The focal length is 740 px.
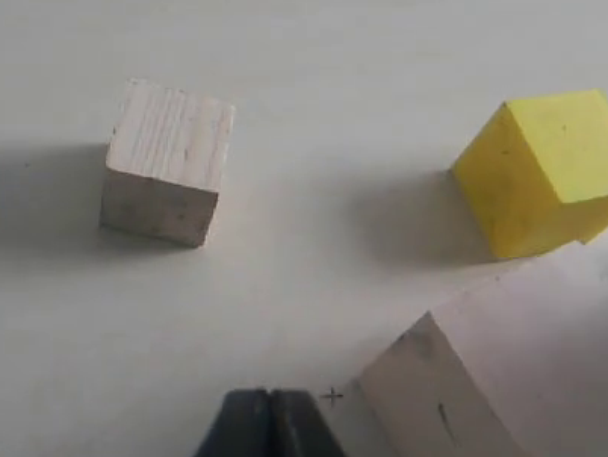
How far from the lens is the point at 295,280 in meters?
0.354

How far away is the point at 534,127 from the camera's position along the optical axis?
1.192ft

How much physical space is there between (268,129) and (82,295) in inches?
5.36

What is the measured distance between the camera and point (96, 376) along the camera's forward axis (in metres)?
0.305

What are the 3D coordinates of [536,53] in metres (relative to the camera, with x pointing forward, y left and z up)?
(0.485, -0.146, 0.110)

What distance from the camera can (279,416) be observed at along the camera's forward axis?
10.4cm

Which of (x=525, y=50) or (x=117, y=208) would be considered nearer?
(x=117, y=208)

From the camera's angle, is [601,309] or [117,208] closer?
[601,309]

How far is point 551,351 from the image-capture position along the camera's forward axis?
0.872 feet

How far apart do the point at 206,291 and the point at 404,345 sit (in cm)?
9.9

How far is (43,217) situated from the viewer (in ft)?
1.097

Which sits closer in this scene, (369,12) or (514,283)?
(514,283)

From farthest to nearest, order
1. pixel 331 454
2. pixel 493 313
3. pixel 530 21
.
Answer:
pixel 530 21 > pixel 493 313 > pixel 331 454

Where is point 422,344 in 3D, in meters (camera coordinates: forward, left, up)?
(0.276, -0.044, -0.043)

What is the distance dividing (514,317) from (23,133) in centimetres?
23.8

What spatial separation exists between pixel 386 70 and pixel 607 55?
0.162m

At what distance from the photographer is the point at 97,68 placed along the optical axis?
0.386 metres

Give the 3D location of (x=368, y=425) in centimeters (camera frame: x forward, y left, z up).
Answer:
(32.8, -2.8, -8.7)

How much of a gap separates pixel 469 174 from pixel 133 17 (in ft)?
0.662

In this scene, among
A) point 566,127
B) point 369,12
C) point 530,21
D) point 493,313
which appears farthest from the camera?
point 530,21

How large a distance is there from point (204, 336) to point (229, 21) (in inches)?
7.66

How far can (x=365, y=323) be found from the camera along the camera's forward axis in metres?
0.353

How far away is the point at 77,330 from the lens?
0.312 metres
